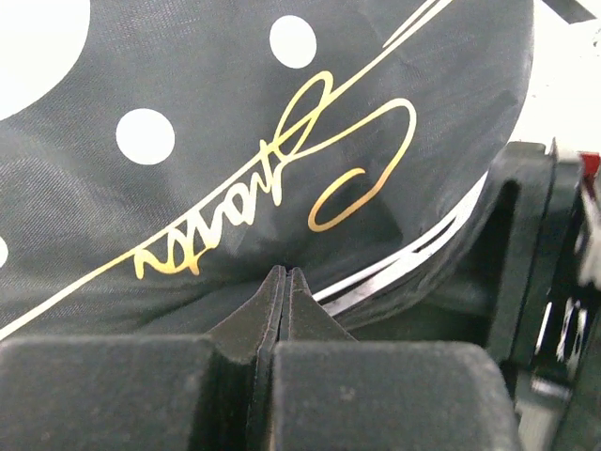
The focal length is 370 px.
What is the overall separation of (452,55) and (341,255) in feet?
0.356

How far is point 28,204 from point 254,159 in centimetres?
7.7

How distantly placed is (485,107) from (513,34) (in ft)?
0.140

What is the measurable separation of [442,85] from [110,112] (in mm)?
142

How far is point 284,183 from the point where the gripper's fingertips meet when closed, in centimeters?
3.7

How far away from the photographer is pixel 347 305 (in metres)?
0.153

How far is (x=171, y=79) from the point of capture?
0.132 m

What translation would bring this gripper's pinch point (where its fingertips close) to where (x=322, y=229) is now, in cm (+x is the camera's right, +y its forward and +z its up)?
(1.5, 0.7, 1.9)

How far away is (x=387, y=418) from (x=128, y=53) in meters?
0.142

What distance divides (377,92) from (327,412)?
0.502 ft

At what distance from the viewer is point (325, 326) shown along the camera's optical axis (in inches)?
3.43

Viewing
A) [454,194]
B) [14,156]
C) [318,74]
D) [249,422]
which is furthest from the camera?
[454,194]

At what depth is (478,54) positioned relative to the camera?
177 millimetres

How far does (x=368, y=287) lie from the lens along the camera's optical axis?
157 mm

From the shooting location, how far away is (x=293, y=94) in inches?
5.80

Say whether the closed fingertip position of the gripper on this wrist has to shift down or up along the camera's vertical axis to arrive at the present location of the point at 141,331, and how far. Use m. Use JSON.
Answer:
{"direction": "down", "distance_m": 0.019}

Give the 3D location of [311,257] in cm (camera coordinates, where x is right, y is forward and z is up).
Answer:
(0.4, 15.7, -1.2)

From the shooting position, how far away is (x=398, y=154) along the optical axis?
0.538ft

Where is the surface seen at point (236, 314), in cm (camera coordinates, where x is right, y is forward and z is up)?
(-1.7, 9.6, -2.2)

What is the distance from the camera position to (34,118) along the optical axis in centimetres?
11.8

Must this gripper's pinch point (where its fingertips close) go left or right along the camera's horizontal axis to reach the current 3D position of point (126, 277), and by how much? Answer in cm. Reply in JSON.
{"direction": "left", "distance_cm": 5.7}

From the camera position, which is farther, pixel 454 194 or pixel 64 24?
pixel 454 194

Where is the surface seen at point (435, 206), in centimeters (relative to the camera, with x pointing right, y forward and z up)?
(6.1, 17.0, 1.1)

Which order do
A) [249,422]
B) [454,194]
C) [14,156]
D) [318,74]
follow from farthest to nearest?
[454,194], [318,74], [14,156], [249,422]

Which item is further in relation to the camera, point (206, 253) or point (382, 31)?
point (382, 31)

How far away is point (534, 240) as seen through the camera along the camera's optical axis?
0.271 ft

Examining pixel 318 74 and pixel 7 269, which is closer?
pixel 7 269
